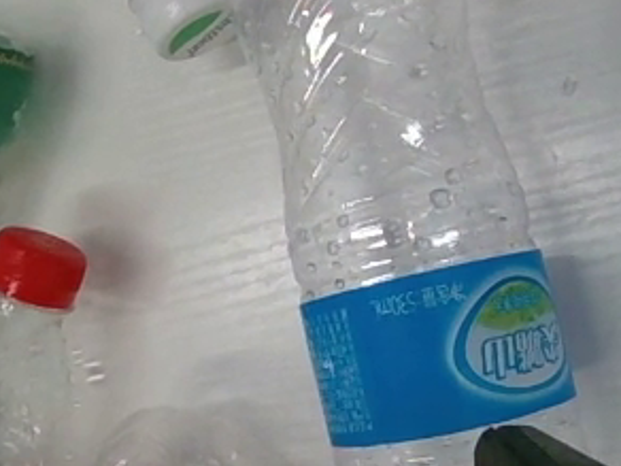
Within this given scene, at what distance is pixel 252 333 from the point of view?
0.302 m

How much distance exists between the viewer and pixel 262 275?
301 millimetres

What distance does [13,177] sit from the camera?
0.343 meters

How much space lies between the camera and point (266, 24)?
242 mm

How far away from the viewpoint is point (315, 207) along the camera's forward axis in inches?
9.20

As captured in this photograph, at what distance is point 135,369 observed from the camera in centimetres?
32.0

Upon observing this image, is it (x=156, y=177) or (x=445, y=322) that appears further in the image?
(x=156, y=177)

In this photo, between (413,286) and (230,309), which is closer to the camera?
(413,286)

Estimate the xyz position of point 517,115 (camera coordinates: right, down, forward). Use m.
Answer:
(0.058, -0.033, 0.272)

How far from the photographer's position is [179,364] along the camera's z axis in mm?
313

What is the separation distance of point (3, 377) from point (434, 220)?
16.2 cm

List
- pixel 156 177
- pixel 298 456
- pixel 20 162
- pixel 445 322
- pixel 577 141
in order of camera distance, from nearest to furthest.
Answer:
1. pixel 445 322
2. pixel 577 141
3. pixel 298 456
4. pixel 156 177
5. pixel 20 162

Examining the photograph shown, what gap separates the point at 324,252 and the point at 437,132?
40 mm

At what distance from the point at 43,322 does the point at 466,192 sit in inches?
5.81

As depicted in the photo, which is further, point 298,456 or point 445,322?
point 298,456

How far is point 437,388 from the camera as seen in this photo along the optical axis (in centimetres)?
21.4

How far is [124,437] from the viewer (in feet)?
0.880

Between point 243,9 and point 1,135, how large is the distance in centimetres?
11.2

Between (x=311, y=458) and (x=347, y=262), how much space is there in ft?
0.306

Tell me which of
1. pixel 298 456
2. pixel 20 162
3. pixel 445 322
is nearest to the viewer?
pixel 445 322

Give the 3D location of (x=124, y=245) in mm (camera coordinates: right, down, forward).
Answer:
(-67, 5, 323)

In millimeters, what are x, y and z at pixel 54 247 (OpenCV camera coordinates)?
(-85, 5, 298)

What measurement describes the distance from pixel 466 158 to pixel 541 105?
50 millimetres
